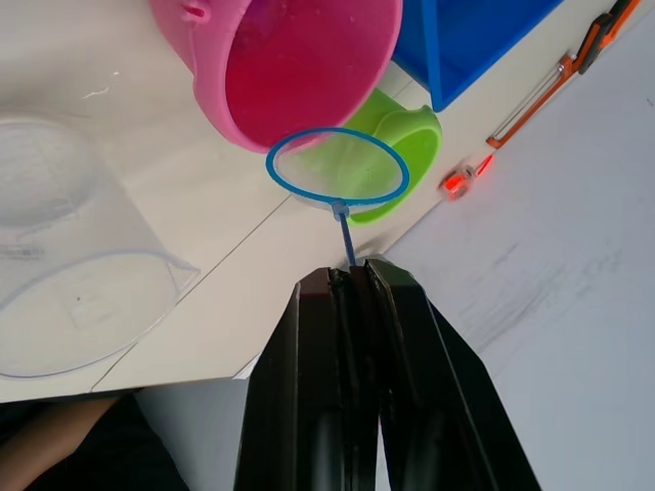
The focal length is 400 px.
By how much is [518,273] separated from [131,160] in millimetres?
679

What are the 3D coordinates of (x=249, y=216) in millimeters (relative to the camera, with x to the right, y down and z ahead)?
(-77, -27, 399)

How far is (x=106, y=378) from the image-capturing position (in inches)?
18.24

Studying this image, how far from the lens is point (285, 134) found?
20.9 centimetres

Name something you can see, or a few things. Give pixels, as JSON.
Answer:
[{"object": "thin blue wire net", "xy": [339, 167]}]

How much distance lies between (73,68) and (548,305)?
0.746 metres

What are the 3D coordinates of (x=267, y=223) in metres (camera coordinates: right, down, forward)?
(-0.064, -0.021, 0.435)

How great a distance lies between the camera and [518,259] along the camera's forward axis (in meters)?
0.733

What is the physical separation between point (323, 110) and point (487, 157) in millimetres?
648

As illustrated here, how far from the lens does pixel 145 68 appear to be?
221 mm

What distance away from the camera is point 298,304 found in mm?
71

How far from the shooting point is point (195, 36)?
132 millimetres

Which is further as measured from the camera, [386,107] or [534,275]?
[534,275]

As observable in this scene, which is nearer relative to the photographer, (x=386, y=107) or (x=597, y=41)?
(x=386, y=107)

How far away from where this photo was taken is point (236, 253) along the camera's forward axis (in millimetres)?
444

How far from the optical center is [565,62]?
25.68 inches

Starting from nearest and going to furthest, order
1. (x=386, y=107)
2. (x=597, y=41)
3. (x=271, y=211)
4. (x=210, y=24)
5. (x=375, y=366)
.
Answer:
(x=375, y=366) → (x=210, y=24) → (x=386, y=107) → (x=271, y=211) → (x=597, y=41)
